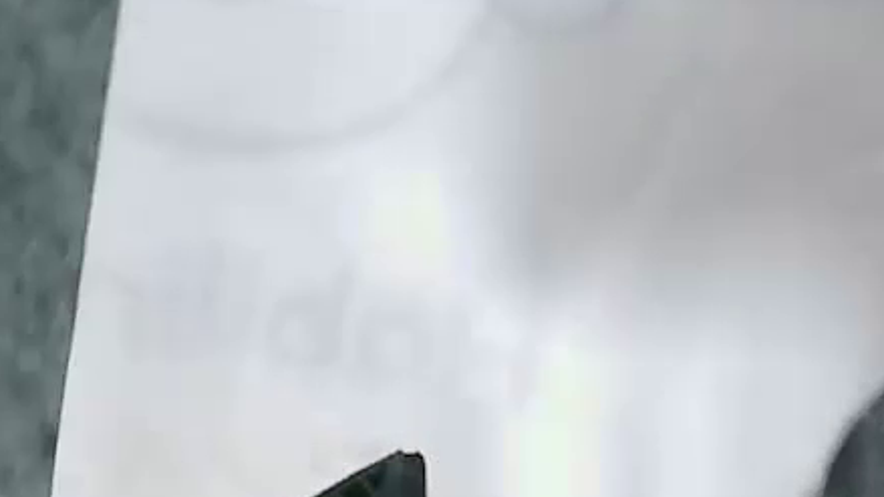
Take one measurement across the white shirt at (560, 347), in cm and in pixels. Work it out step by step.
Actual span ~ 16.0 cm
Opposite edges: (86, 233), (856, 419)
Span in the image = sqrt((856 - 86)**2 + (419 - 233)**2) = 792 px
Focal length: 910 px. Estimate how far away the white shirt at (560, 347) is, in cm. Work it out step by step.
Distance = focal length * actual span / span in the image = 910 * 16.0 / 792 = 18.4 cm
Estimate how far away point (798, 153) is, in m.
0.17
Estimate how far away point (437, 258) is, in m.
0.18
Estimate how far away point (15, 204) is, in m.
0.18
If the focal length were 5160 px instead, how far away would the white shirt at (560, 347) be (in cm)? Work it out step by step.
Distance = focal length * actual span / span in the image = 5160 * 16.0 / 792 = 104.2 cm
